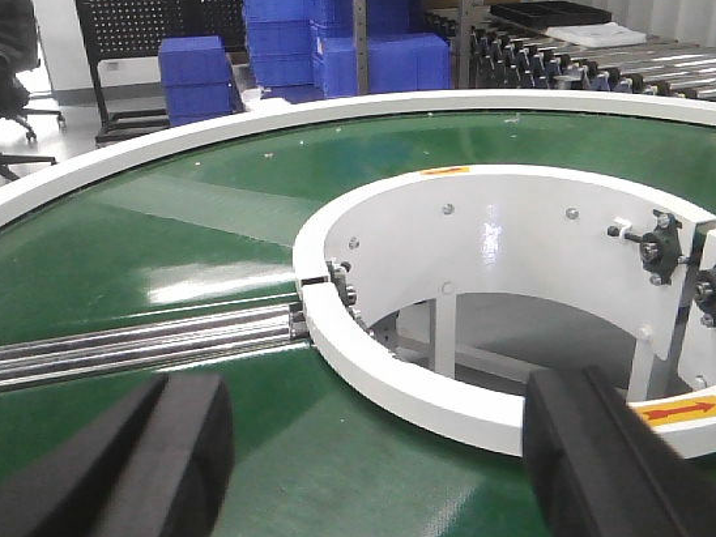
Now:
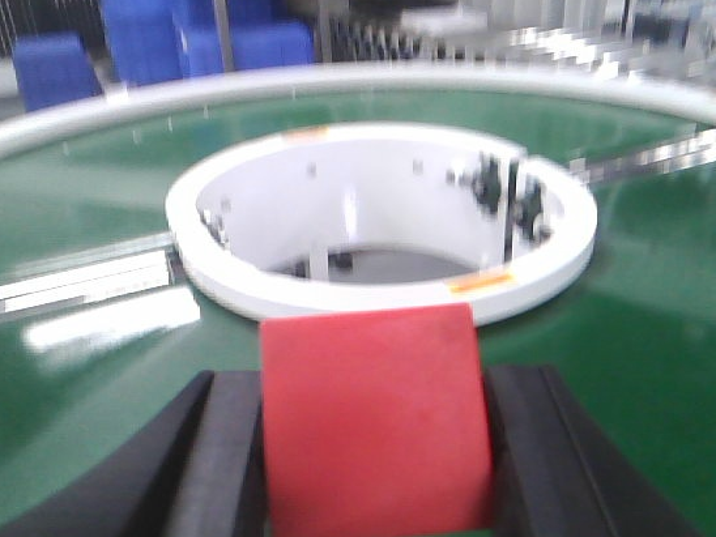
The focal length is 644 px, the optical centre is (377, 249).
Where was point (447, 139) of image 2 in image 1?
[613, 186]
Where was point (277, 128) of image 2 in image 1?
[409, 148]
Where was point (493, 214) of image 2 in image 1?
[665, 280]
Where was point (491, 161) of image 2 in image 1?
[671, 221]
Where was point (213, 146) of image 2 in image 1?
[344, 171]
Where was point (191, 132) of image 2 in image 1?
[322, 152]
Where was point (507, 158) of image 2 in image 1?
[693, 221]
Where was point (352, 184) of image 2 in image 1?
[492, 226]
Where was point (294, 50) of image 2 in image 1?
[431, 62]
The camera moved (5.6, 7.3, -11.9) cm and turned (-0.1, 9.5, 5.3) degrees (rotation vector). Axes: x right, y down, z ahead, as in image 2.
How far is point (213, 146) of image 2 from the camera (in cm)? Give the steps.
Match in image 1: (344, 171)
Lens distortion: small
With the camera's turn undone = (344, 171) rotated by (0.1, -9.5, -5.3) degrees = (228, 176)
Shift in y = 176 - 146 = 30 px
Pixels from centre = 176 - 249 = -73 px
Depth = (focal length × move down - pixels from centre × move ahead) / shift = (644 × 7.3 - (-73) × (-11.9)) / 30 = (4701.2 - 868.7) / 30 = 3832.5 / 30 = 127.8 cm
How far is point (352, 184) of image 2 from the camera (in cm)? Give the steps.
Match in image 1: (492, 226)
Lens distortion: small
With the camera's turn undone = (492, 226) rotated by (0.1, -9.5, -5.3) degrees = (382, 220)
Shift in y = 220 - 184 = 36 px
Pixels from centre = 220 - 249 = -29 px
Depth = (focal length × move down - pixels from centre × move ahead) / shift = (644 × 7.3 - (-29) × (-11.9)) / 36 = (4701.2 - 345.1) / 36 = 4356.1 / 36 = 121.0 cm
